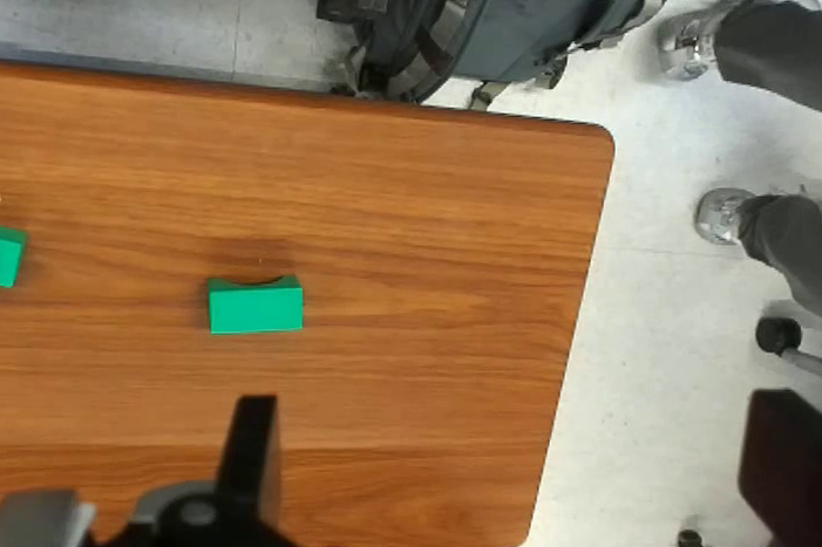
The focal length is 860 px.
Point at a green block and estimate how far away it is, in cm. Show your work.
Location: (255, 309)
Opposite edges: (209, 307), (303, 304)
Span in the image = sqrt((303 - 209)^2 + (307 - 304)^2) = 94 px
Real span ≈ 5.8 cm
Distance from the camera = focal length * real span / span in the image = 860 * 5.8 / 94 = 53.1 cm
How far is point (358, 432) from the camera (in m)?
0.623
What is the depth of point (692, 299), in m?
1.460
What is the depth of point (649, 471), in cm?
157.5
